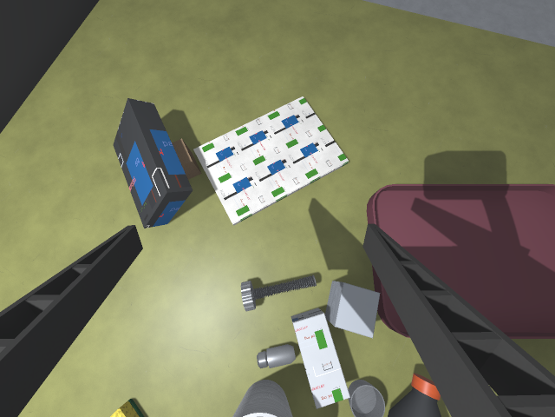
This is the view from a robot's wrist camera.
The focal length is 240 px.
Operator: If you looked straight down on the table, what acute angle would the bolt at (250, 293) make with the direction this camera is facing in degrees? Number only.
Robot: 78
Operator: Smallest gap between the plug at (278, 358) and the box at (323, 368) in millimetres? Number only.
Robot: 7
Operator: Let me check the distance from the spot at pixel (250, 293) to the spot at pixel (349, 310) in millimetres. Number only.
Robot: 124
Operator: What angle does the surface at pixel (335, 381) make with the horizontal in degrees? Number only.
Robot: 0
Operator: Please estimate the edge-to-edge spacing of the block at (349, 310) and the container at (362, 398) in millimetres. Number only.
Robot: 62
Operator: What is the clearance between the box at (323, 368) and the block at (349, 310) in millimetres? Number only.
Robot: 5
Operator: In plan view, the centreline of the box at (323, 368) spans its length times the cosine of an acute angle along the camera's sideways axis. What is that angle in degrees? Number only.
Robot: 74
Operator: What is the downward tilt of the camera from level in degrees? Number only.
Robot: 75
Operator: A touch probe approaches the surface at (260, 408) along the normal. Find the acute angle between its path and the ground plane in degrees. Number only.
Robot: 6
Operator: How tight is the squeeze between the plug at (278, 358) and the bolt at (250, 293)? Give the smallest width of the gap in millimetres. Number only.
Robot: 53
